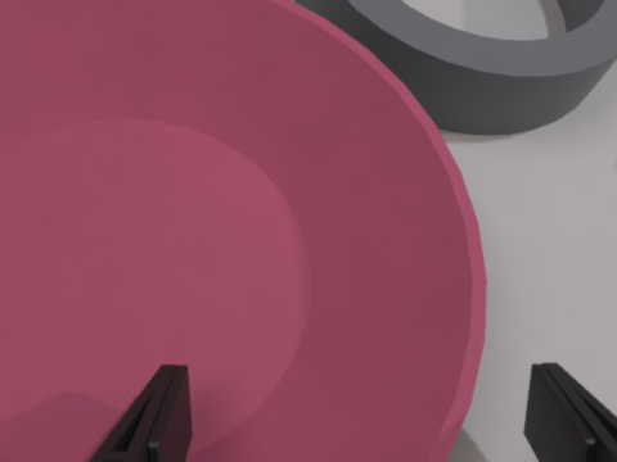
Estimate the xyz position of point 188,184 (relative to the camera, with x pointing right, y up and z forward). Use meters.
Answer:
(-0.028, 0.011, 0.148)

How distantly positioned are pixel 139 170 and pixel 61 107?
0.024 meters

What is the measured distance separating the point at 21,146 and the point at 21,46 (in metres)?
0.023

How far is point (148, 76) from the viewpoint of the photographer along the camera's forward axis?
0.154 metres

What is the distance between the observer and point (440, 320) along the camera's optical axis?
4.83 inches

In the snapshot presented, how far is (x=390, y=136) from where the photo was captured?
0.469 feet

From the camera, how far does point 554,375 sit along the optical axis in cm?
11.1

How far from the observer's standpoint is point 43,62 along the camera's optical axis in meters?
0.148

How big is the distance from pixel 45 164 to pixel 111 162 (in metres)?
0.014

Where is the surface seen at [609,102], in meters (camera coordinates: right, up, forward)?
(0.090, 0.039, 0.187)

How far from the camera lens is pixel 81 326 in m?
0.129

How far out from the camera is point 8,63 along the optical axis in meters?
0.145

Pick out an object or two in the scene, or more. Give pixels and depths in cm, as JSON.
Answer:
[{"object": "plate", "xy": [179, 235], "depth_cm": 14.1}]

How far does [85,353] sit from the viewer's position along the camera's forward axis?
0.126 metres

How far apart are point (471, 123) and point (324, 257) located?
2.34 inches
